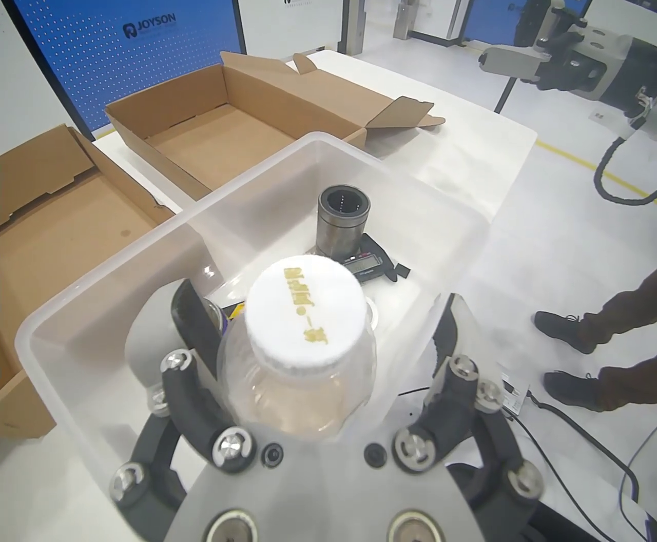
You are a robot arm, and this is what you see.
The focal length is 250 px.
**For this image, determine the depth of the digital caliper at (370,263). Use cm. Answer in a sentence.**
From the viewpoint of this photo, the digital caliper at (370,263) is 27.0 cm away.

**Say the depth of the point at (520,181). Use cm. Answer in a sentence.**
The camera's distance to the point at (520,181) comes out to 163.8 cm.

**need distance the digital caliper at (370,263) to the dark metal cylinder at (341,222)
Use cm. Answer in a sentence.**
The Euclidean distance from the digital caliper at (370,263) to the dark metal cylinder at (341,222) measures 6.7 cm.

**how far away is the dark metal cylinder at (341,222) from the camera in this shot
Use cm. Answer in a sentence.**
The dark metal cylinder at (341,222) has a depth from the camera of 22.4 cm.

**Please tell me the depth of the point at (575,185) as seen from the camera. Use cm. Answer in a sentence.**
The depth of the point at (575,185) is 165.8 cm.

**Camera-to-point at (269,80) range (cm)? Answer in a sentence.**
The distance from the camera to the point at (269,80) is 40.1 cm.

**distance from camera to the point at (166,26) (cm)? Answer in a sentence.**
Seen from the camera, the point at (166,26) lies at a depth of 161.8 cm.

